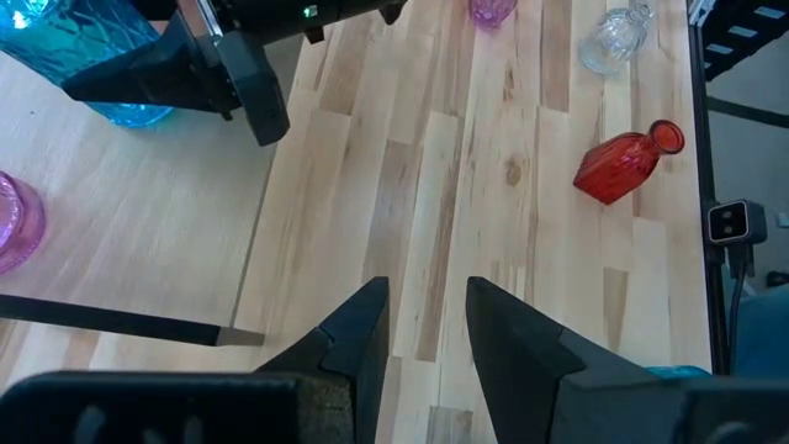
### In a swap of the ribbed pink vase at pixel (22, 221) and the red vase at pixel (618, 165), is the red vase at pixel (618, 165)'s trip across the image toward the left or right?
left

### If this shot were displayed unmirrored, unlike a selfie preview, is the red vase at pixel (618, 165) on the right or left of the ribbed pink vase at pixel (22, 221)?
right

### A helper must lay a rope straight from the camera to one object. Which requires the longest rope, the ribbed pink vase at pixel (22, 221) or the red vase at pixel (618, 165)?
the red vase

### If the red vase at pixel (618, 165) is ranked as less distant from the camera than the ribbed pink vase at pixel (22, 221), is that ranking wrong or correct?
wrong

